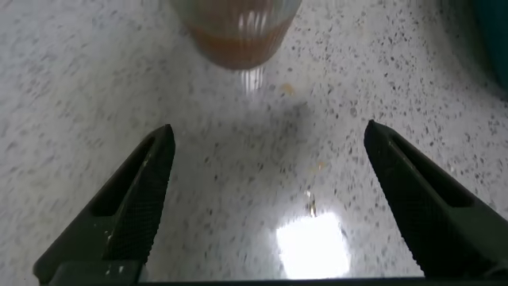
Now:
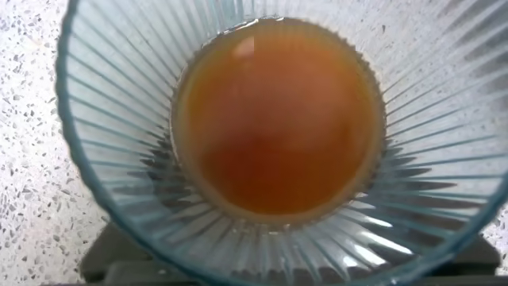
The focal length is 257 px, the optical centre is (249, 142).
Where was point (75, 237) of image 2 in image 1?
[94, 87]
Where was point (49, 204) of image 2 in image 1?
[70, 65]
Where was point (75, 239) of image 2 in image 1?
[94, 89]
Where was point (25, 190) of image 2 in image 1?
[49, 55]
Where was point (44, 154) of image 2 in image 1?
[60, 27]
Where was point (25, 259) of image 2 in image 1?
[58, 104]
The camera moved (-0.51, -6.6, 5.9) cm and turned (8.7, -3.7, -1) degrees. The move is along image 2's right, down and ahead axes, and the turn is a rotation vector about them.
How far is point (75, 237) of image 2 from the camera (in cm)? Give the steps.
Same point in image 1: (94, 87)
Lens distortion: small
Corrected for the turn = (94, 87) rotated by (-8.7, 3.7, 1) degrees = (119, 126)
Disparity in y = 126 - 237 = -111 px
Pixels from centre = 126 - 142 = -16 px
Depth = (focal length * move down - pixels from centre * move ahead) / disparity = (257 * (-6.6) - (-16) * 5.9) / (-111) = (-1696.2 - (-94.4)) / (-111) = -1601.8 / (-111) = 14.4 cm
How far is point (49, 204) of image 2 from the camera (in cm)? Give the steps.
Same point in image 1: (70, 65)
Lens distortion: small
Corrected for the turn = (70, 65) rotated by (-8.7, 3.7, 1) degrees = (100, 105)
Disparity in y = 105 - 204 = -99 px
Pixels from centre = 105 - 142 = -37 px
Depth = (focal length * move down - pixels from centre * move ahead) / disparity = (257 * (-6.6) - (-37) * 5.9) / (-99) = (-1696.2 - (-218.3)) / (-99) = -1477.9 / (-99) = 14.9 cm
